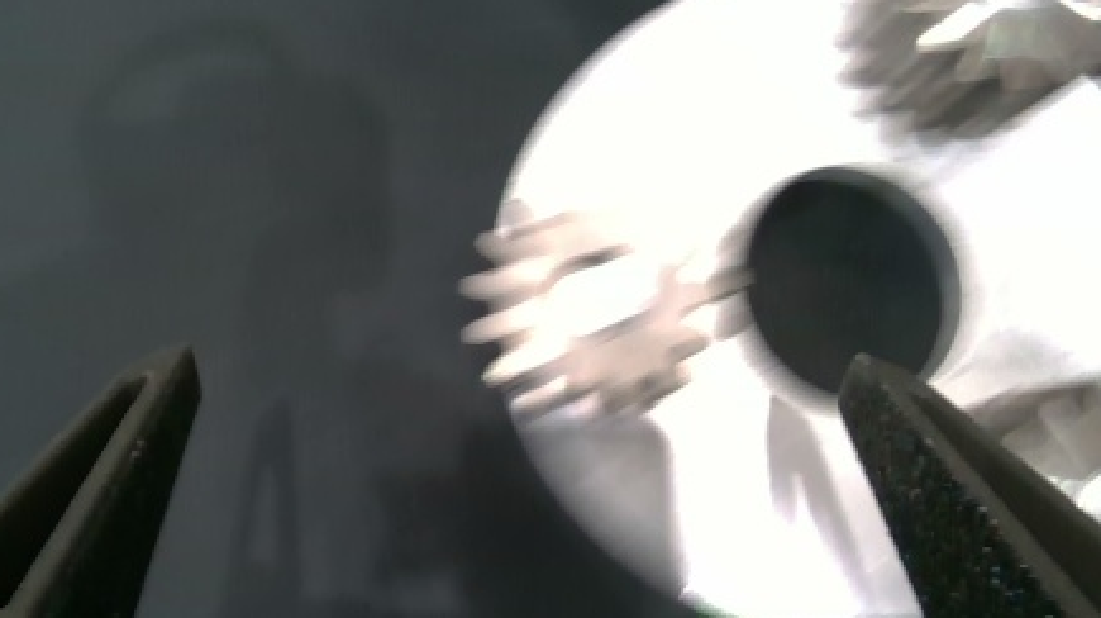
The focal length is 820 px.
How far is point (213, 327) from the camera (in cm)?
17.8
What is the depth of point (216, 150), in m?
0.182
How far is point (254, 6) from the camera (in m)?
0.184
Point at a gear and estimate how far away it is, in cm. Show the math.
Location: (590, 325)
Edge pixels: (559, 407), (619, 240)
Size in pixels = √((619 − 559)² + (407 − 240)²) = 177 px
True size ≈ 3.6 cm
Depth = focal length × true size / size in pixels = 820 × 3.6 / 177 = 16.7 cm
